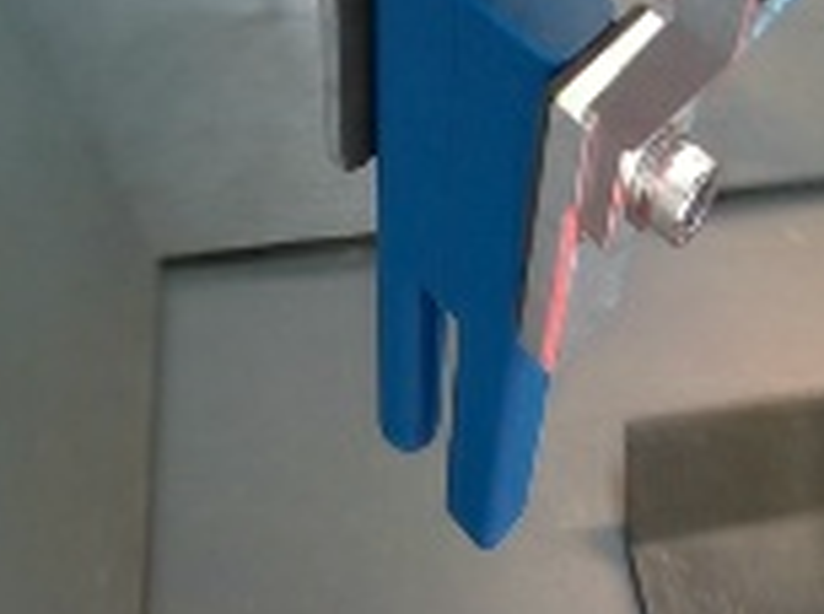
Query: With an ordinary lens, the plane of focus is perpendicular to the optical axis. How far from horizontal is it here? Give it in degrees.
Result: 41 deg.
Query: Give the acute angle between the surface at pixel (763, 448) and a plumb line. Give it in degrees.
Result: 40 deg.
